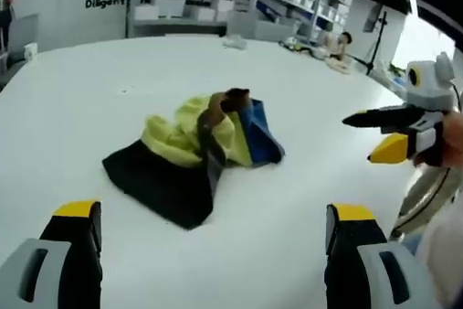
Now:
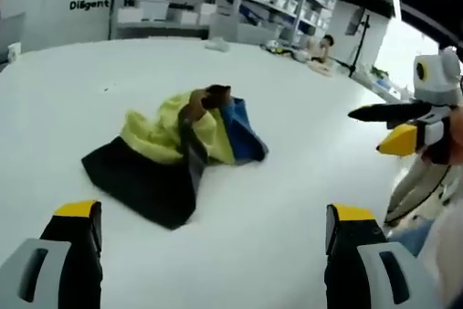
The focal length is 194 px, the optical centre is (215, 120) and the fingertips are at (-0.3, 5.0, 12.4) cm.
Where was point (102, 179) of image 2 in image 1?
[123, 181]
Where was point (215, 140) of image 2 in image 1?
[233, 143]
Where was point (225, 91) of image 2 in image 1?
[243, 94]
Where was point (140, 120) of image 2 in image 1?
[160, 123]
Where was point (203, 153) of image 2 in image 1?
[221, 156]
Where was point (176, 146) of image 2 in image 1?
[195, 150]
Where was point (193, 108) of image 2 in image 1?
[212, 113]
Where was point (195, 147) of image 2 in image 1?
[214, 152]
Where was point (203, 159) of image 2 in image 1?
[221, 162]
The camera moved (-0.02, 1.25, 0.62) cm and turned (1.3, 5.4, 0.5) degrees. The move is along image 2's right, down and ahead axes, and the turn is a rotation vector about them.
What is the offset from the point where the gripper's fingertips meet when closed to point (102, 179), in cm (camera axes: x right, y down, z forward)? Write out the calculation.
Match in image 1: (123, 181)
Lens distortion: too large to triangulate
Depth ≈ 21.0 cm
Right of the camera ≈ -14.5 cm
Down from the camera ≈ 7.5 cm
From the fingertips = (right, down, depth) - fingertips = (-14.5, 7.5, 21.0) - (-0.3, 5.0, 12.4) = (-14.2, 2.5, 8.6) cm
Is that point where the fingertips would close? no
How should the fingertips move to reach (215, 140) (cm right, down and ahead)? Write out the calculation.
Match in image 1: (233, 143)
Lens distortion: small
Without the rotation = (233, 143) rotated by (-1.3, -5.4, -0.5) degrees = (215, 147)
Parallax in y = 147 - 140 = 7 px, too small to triangulate
Depth ≈ 29.3 cm
Right of the camera ≈ -0.1 cm
Down from the camera ≈ 2.9 cm
From the fingertips = (right, down, depth) - fingertips = (-0.1, 2.9, 29.3) - (-0.3, 5.0, 12.4) = (0.2, -2.1, 16.9) cm
Is that point where the fingertips would close? no
